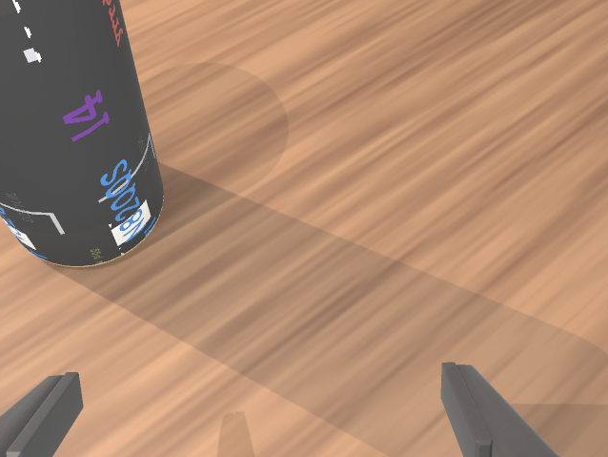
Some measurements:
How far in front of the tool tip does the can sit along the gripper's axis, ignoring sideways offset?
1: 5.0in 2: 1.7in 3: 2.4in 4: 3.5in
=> 2
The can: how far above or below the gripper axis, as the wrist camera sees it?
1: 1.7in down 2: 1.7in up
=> 2
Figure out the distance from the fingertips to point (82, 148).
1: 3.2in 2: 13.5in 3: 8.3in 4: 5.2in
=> 1
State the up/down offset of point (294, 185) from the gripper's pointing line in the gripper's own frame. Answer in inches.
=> 0.4in up
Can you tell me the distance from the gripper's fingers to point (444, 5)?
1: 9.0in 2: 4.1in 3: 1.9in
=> 1
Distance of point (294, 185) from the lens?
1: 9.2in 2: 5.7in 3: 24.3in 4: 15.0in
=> 1
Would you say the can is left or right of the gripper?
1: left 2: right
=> 1
